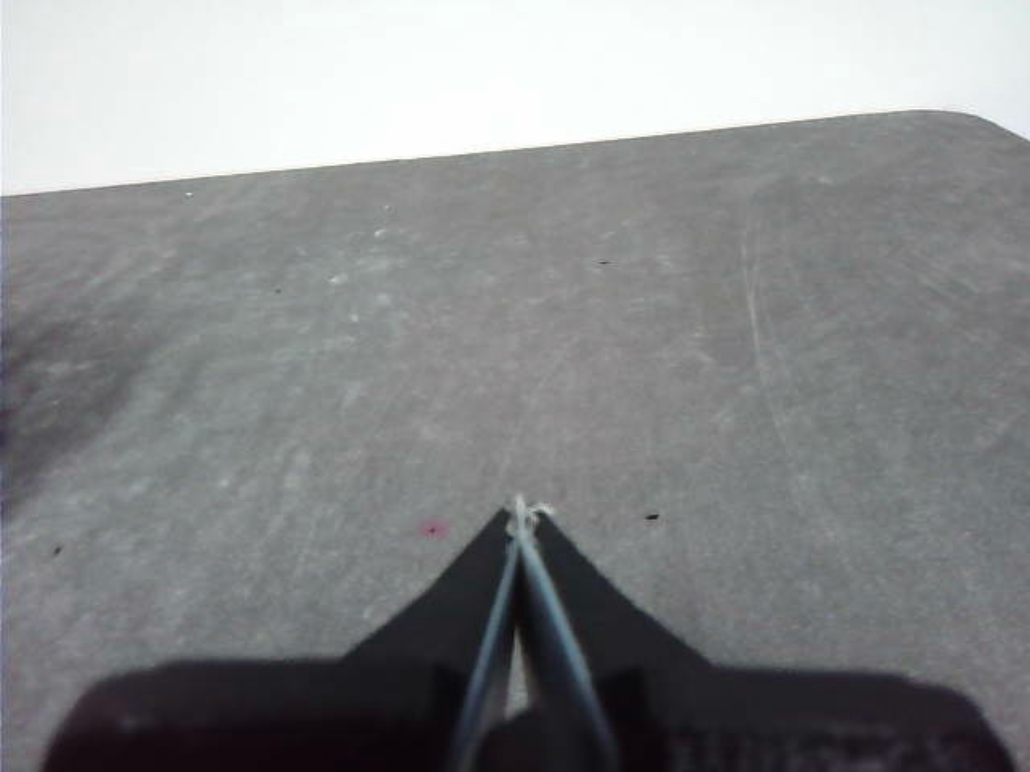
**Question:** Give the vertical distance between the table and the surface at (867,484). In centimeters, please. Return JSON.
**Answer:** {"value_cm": 0.0}

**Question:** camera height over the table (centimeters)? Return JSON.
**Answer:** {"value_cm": 20.9}

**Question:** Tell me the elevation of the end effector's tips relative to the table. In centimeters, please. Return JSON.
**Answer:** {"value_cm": 11.3}

